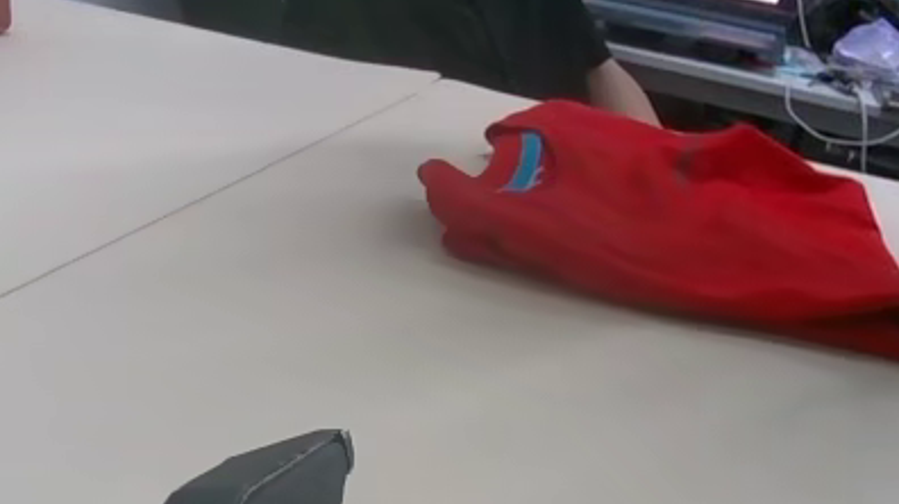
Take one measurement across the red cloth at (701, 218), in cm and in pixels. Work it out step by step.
True span ≈ 21.2 cm
Edges: (429, 162), (890, 257)
Span in pixels = √((890 - 429)² + (257 - 162)²) = 471 px
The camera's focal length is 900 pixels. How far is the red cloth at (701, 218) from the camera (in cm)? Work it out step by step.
Depth = focal length · true span / span in pixels = 900 · 21.2 / 471 = 40.5 cm
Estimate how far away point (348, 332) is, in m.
0.296
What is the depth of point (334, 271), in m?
0.337
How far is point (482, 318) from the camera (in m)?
0.321
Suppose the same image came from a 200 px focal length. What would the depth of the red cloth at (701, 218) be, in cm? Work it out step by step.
Depth = focal length · true span / span in pixels = 200 · 21.2 / 471 = 9.0 cm
